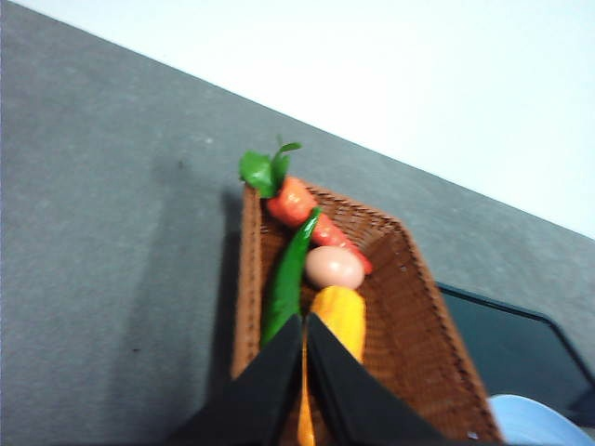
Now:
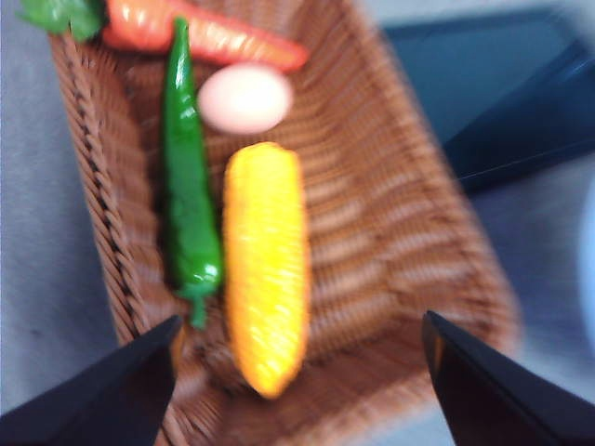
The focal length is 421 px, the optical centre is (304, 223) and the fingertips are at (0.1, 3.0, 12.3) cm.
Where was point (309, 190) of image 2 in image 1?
[366, 334]
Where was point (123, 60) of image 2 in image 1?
[265, 225]
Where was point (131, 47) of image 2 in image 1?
[282, 214]
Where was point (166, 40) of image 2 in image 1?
[303, 217]
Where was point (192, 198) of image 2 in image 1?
[290, 301]
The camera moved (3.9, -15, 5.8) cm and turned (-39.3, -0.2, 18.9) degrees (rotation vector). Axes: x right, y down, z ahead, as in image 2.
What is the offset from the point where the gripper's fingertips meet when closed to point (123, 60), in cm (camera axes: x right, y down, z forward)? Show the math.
Same point in image 1: (265, 225)
Lens distortion: small
Without the rotation = (265, 225) rotated by (39.3, 0.2, -18.9) degrees = (202, -92)
Shift in y = -92 - 60 = -152 px
Pixels from centre = -92 - 223 = -315 px
Depth = (focal length * move down - pixels from centre * move ahead) / shift = (421 * (-15) - (-315) * 5.8) / (-152) = (-6315 - (-1827)) / (-152) = -4488 / (-152) = 29.5 cm
Right of the camera = (x - centre x) * depth / focal length = (123 - 304) * 29.5 / 421 = -12.7 cm
Down from the camera = (y - centre y) * depth / focal length = (60 - 223) * 29.5 / 421 = -11.4 cm
Offset = (right, down, depth) - fingertips = (-12.7, -11.4, 29.5) - (0.1, 3.0, 12.3) = (-12.8, -14.4, 17.2) cm
Is that point where the fingertips would close? no
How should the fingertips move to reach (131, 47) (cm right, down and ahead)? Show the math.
Same point in image 1: (282, 214)
Lens distortion: small
Without the rotation = (282, 214) rotated by (39.3, 0.2, -18.9) degrees = (216, -118)
Shift in y = -118 - 47 = -165 px
Pixels from centre = -118 - 223 = -341 px
Depth = (focal length * move down - pixels from centre * move ahead) / shift = (421 * (-15) - (-341) * 5.8) / (-165) = (-6315 - (-1977.8)) / (-165) = -4337.2 / (-165) = 26.3 cm
Right of the camera = (x - centre x) * depth / focal length = (131 - 304) * 26.3 / 421 = -10.8 cm
Down from the camera = (y - centre y) * depth / focal length = (47 - 223) * 26.3 / 421 = -11.0 cm
Offset = (right, down, depth) - fingertips = (-10.8, -11.0, 26.3) - (0.1, 3.0, 12.3) = (-10.9, -14.0, 14.0) cm
Is that point where the fingertips would close? no
